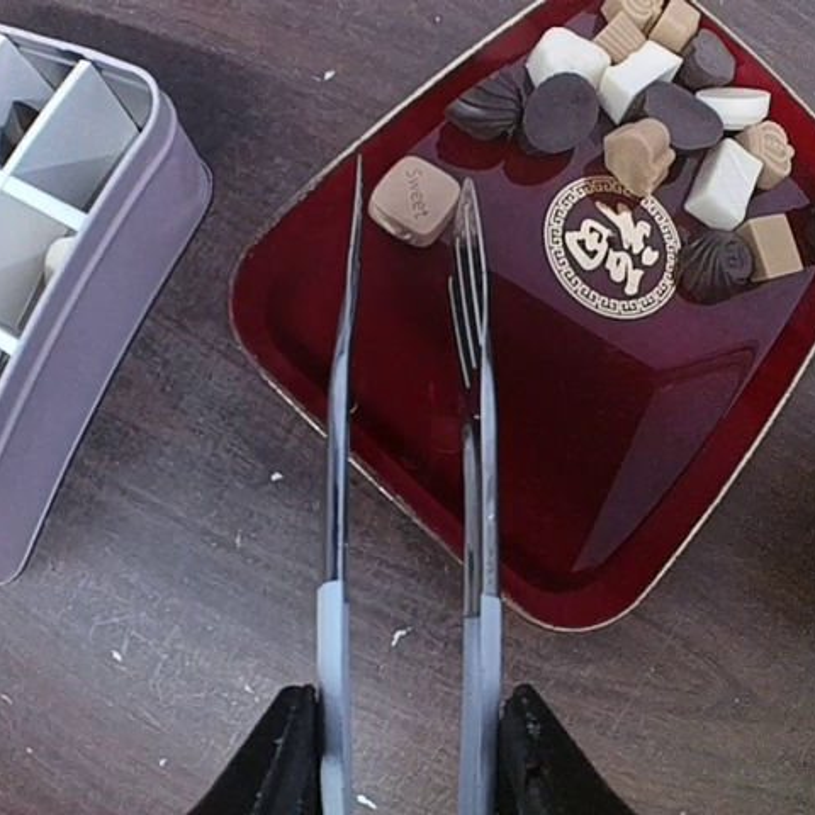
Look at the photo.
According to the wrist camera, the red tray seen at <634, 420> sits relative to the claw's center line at 5 millimeters up.
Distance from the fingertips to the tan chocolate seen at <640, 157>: 183 millimeters.
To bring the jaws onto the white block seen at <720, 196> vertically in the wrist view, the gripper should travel 84 millimeters up.
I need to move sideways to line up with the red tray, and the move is 80 millimeters right.
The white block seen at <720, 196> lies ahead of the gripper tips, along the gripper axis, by 135 millimeters.
